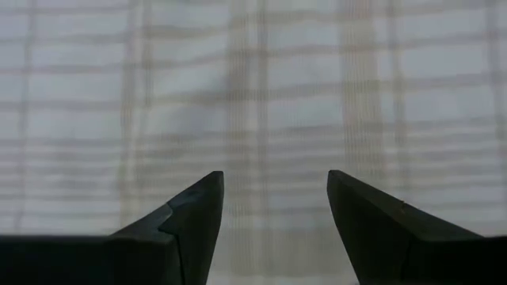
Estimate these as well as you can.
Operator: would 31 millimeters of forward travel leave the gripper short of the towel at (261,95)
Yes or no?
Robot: yes
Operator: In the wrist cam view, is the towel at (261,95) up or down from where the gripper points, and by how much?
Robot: up: 30 millimeters
